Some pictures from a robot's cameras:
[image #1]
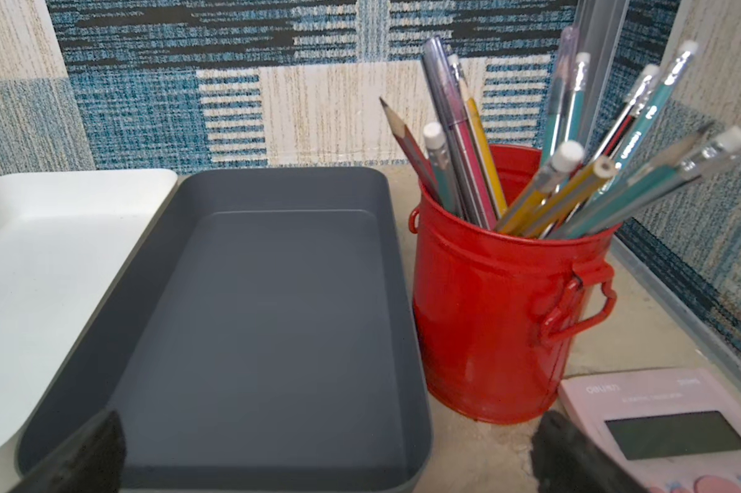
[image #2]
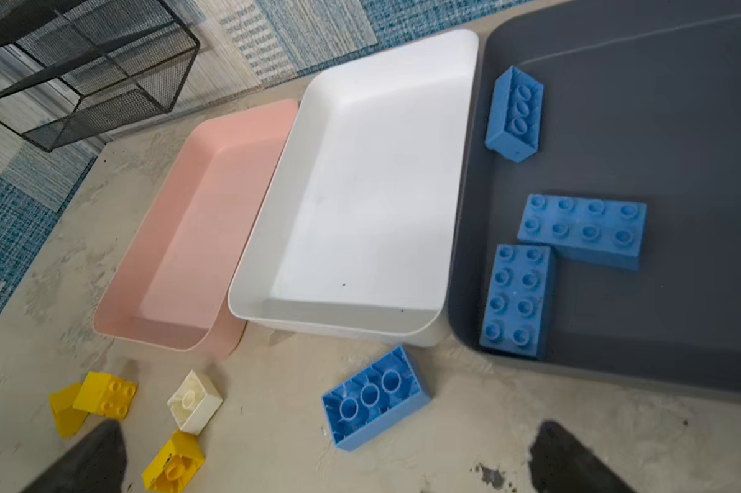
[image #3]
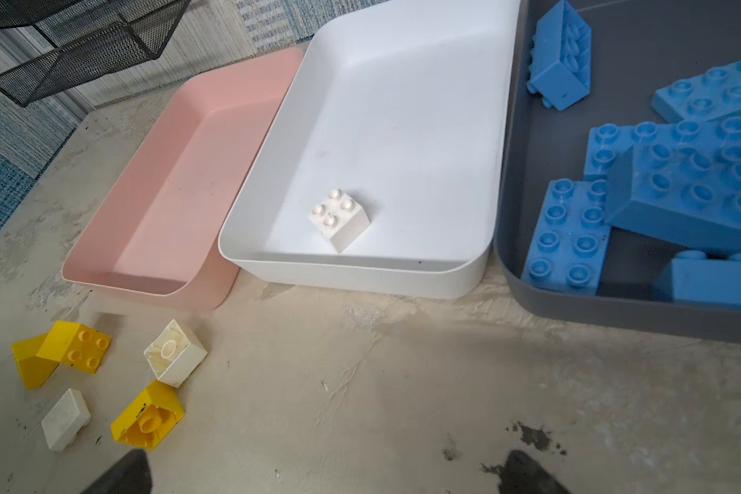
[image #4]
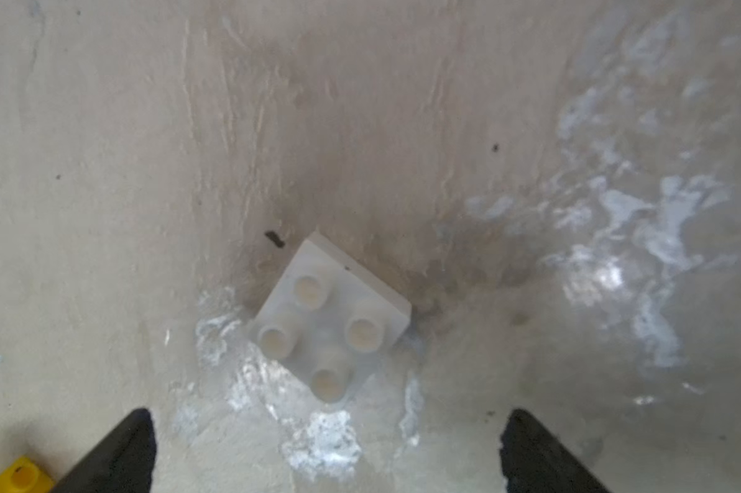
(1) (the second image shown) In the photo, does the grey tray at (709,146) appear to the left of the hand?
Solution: No
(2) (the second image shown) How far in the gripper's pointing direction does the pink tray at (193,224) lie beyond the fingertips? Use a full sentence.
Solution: The gripper's remaining advance to be level with the pink tray at (193,224) is 15.1 inches.
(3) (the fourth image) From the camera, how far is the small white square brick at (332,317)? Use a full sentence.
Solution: The z-distance from the camera to the small white square brick at (332,317) is 4.0 inches.
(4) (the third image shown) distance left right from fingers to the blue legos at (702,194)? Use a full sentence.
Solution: Relative to the jaws, the side-to-side position of the blue legos at (702,194) is 6.4 inches right.
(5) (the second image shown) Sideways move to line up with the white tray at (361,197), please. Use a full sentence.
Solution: The off-center distance of the white tray at (361,197) from the gripper centerline is 1.3 inches right.
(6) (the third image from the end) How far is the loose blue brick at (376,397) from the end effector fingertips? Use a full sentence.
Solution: From the end effector fingertips to the loose blue brick at (376,397) it is 7.5 inches.
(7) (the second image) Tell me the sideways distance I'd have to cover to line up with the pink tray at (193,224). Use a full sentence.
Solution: The left/right gap between the gripper fingers and the pink tray at (193,224) measures 6.3 inches left.
